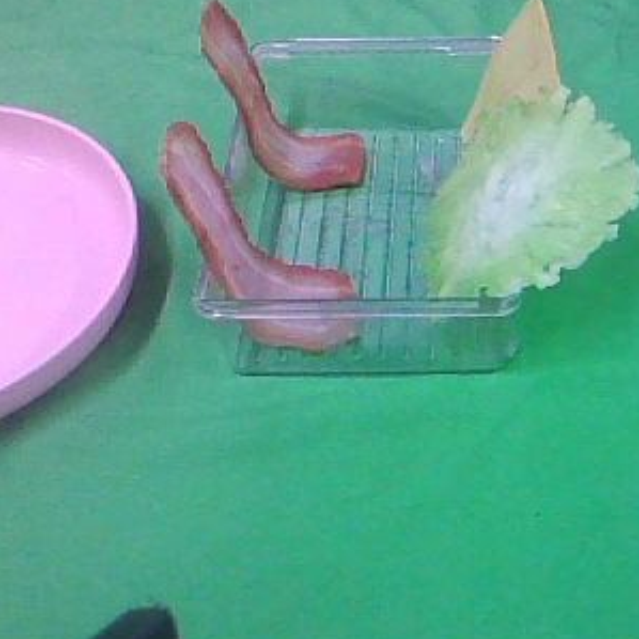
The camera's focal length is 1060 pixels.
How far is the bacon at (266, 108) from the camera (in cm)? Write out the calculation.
Real size ≈ 9.6 cm
Endpoints: (201, 45), (345, 185)
Size in the image = √((345 - 201)² + (185 - 45)²) = 201 px
Depth = focal length · real size / size in the image = 1060 · 9.6 / 201 = 50.6 cm
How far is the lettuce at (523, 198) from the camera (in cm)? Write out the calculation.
Real size ≈ 10.3 cm
Endpoints: (429, 283), (607, 123)
Size in the image = √((607 - 429)² + (283 - 123)²) = 239 px
Depth = focal length · real size / size in the image = 1060 · 10.3 / 239 = 45.7 cm
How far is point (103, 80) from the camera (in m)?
0.601
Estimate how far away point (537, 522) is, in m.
0.409
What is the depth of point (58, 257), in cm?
49.5
